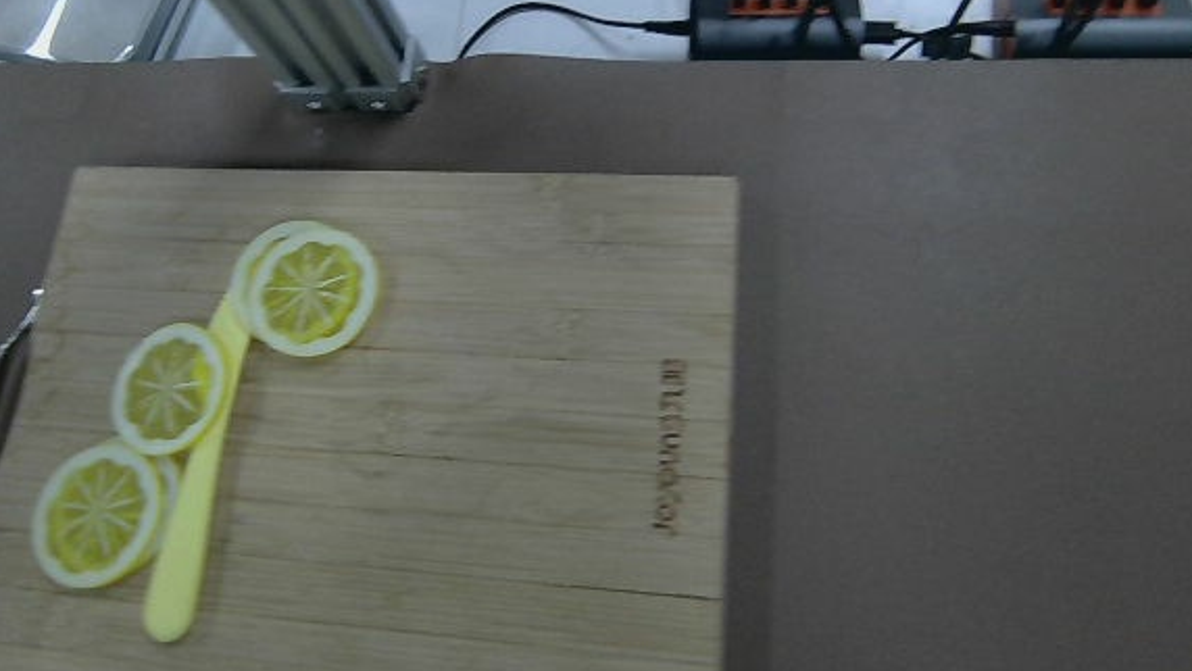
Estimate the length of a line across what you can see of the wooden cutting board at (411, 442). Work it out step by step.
True size ≈ 32.2 cm
Opposite edges: (10, 436), (727, 447)
Size in the image = √((727 − 10)² + (447 − 436)²) = 717 px
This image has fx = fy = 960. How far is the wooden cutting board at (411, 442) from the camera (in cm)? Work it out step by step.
Distance from the camera = focal length × true size / size in the image = 960 × 32.2 / 717 = 43.1 cm
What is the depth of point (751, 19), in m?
0.554
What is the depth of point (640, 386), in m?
0.402
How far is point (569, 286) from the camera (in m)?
0.423
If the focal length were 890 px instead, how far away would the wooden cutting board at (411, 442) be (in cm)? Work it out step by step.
Distance from the camera = focal length × true size / size in the image = 890 × 32.2 / 717 = 40.0 cm
